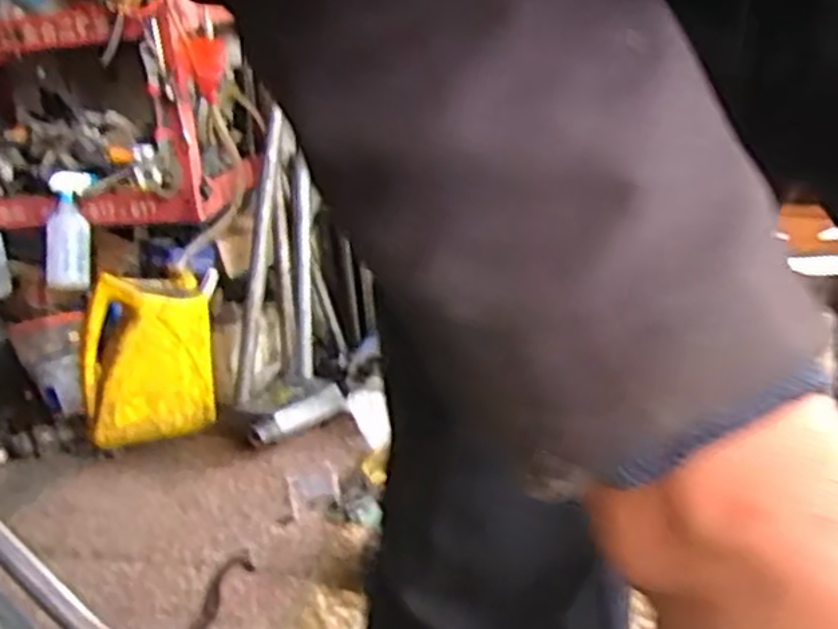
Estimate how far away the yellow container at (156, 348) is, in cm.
160.8
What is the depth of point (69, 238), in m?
1.661
